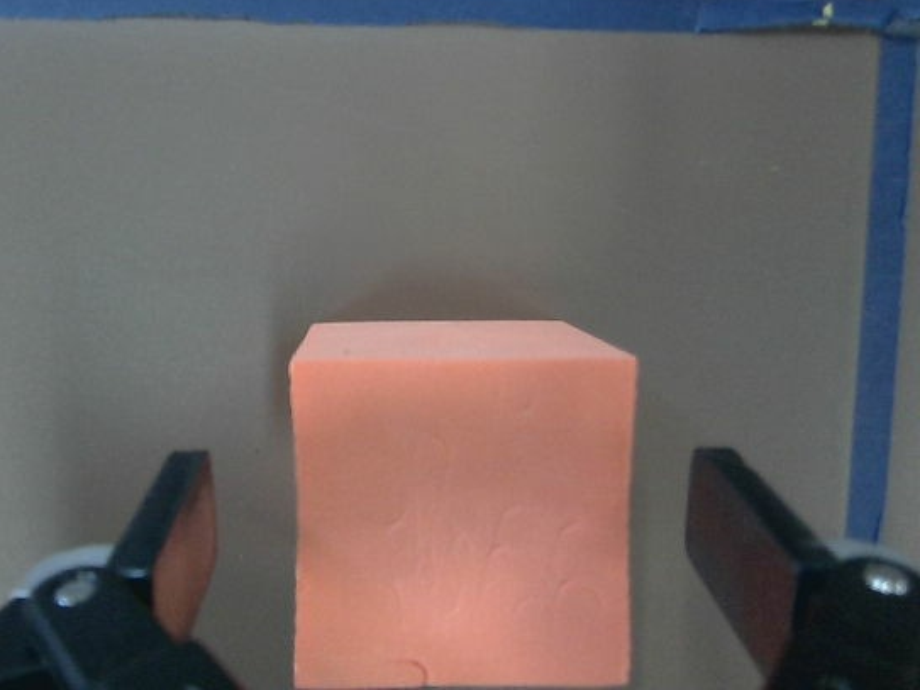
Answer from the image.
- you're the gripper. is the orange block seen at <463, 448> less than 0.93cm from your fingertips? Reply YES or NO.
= NO
